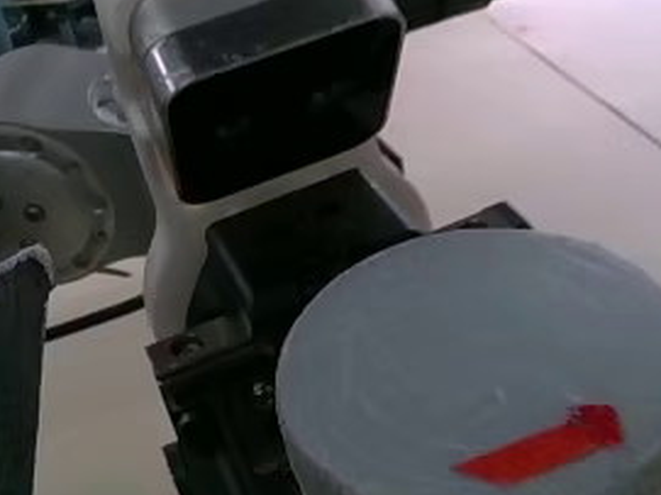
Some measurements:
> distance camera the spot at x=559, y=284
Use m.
0.104 meters
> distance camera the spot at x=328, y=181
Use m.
0.173 meters
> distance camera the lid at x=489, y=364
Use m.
0.092 meters
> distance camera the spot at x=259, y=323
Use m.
0.155 meters
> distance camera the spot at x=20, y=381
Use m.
0.093 meters
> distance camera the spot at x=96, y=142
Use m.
0.246 meters
